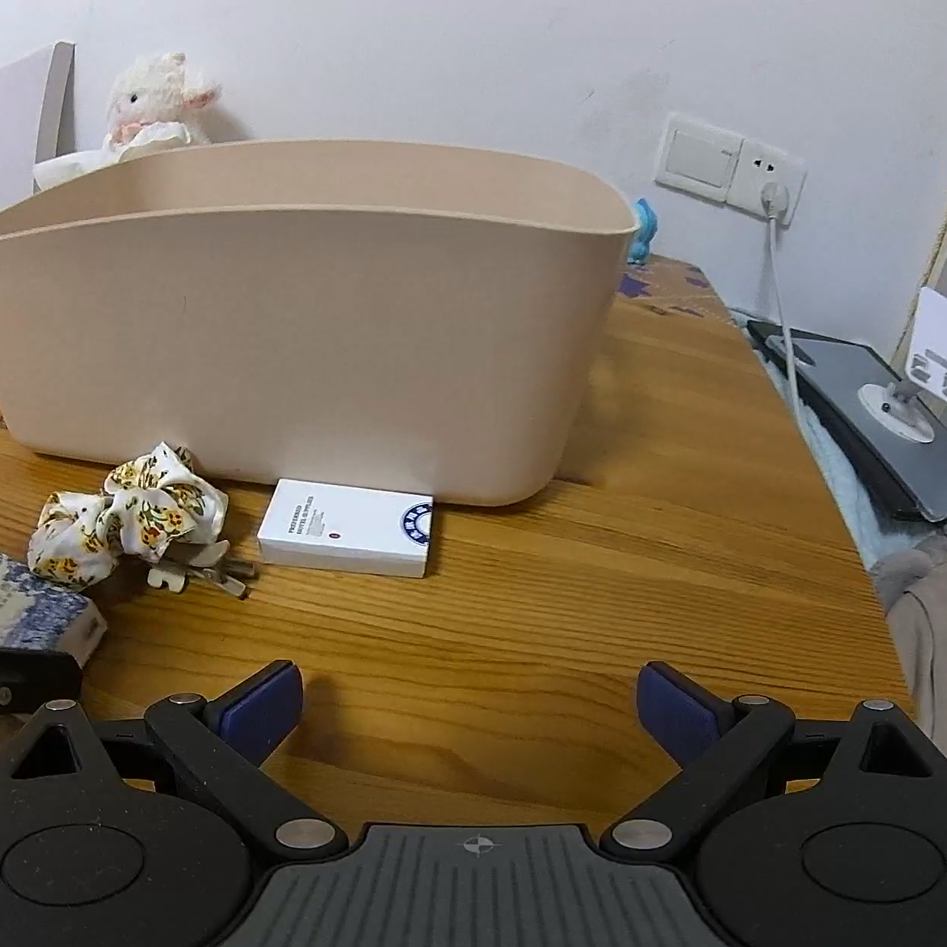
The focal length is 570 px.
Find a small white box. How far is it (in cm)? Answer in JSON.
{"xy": [318, 525], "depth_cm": 19.5}
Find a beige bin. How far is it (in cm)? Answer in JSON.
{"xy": [386, 315], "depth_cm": 15.6}
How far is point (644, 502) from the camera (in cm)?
24.9
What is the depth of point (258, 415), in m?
0.187
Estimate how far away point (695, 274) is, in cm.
55.6
